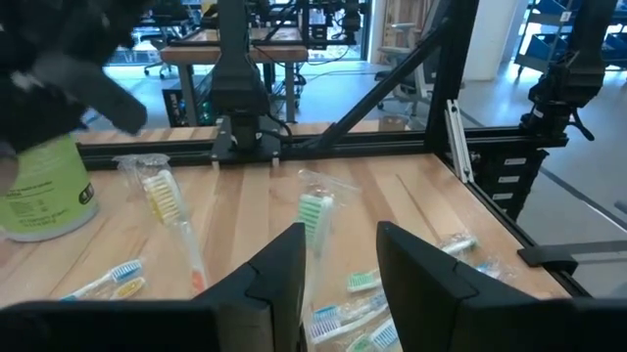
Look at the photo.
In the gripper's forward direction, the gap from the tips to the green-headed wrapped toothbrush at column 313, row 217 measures 0.037 meters.
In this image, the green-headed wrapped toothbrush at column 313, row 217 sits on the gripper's left.
